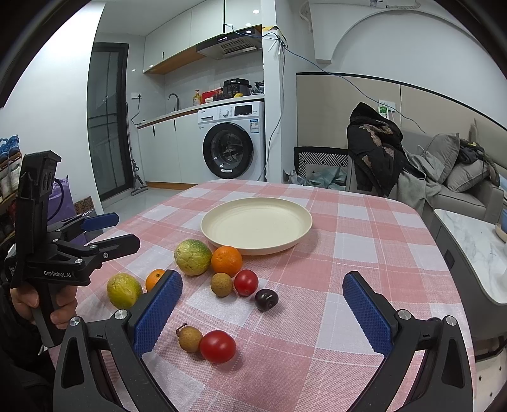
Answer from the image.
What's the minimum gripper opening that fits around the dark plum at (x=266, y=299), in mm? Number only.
26

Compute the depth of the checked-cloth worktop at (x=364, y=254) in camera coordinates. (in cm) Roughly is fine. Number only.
28

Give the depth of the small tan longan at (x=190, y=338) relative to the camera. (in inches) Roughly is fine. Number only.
6

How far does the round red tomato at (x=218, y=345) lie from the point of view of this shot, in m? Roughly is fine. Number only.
0.13

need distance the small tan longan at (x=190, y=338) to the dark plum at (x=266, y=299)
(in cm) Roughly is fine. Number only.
9

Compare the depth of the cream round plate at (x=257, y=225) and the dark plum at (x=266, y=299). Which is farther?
cream round plate

